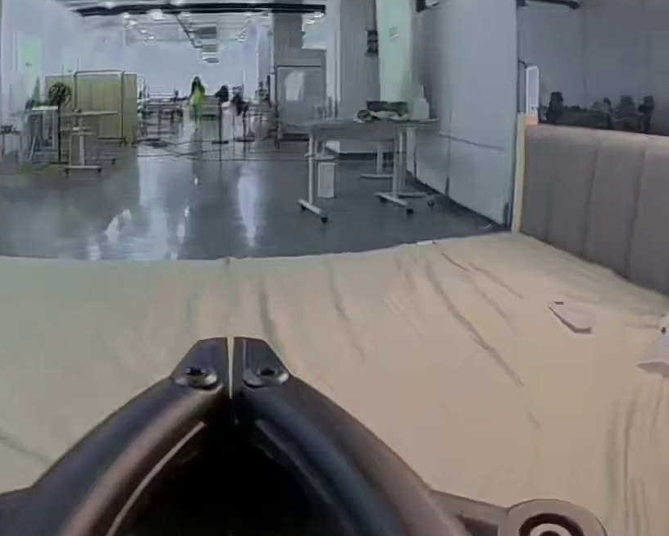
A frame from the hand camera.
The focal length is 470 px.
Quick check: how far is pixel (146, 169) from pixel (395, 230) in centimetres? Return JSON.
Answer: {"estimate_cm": 348}
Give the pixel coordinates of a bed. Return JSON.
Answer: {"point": [38, 326]}
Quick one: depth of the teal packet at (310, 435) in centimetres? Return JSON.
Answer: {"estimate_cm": null}
